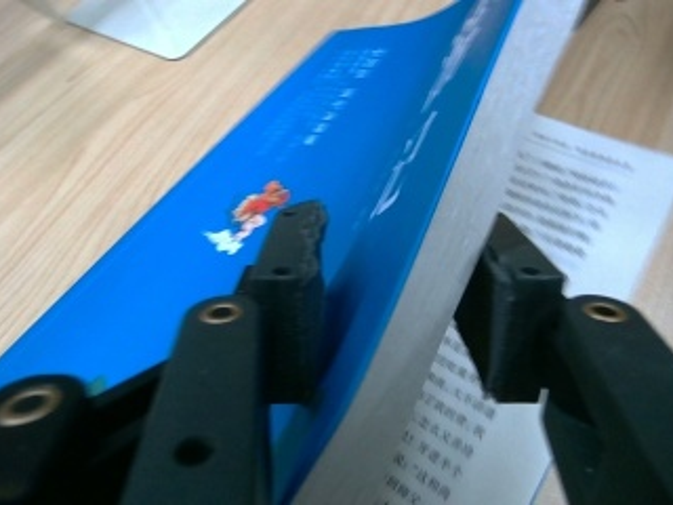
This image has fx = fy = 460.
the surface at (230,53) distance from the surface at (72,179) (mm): 119
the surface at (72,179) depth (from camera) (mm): 254
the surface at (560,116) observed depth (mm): 210
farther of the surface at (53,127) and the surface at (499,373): surface at (53,127)
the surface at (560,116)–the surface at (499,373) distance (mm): 176
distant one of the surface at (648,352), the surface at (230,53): surface at (230,53)
